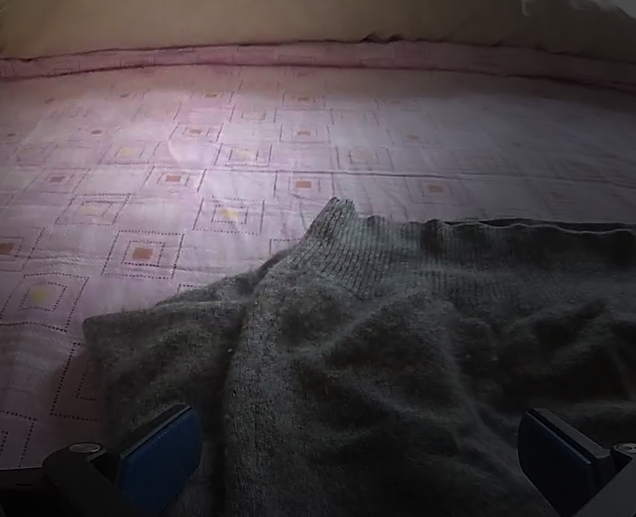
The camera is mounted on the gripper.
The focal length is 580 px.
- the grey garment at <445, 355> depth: 0.189 meters
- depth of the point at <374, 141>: 0.402 meters
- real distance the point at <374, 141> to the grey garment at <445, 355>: 0.242 meters
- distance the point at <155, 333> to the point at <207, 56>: 0.422 meters
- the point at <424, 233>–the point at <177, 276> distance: 0.117 meters
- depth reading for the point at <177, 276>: 0.261 meters
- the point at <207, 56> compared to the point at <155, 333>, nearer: the point at <155, 333>
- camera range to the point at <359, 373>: 0.187 meters
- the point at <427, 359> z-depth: 0.185 meters
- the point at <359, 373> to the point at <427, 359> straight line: 0.023 meters
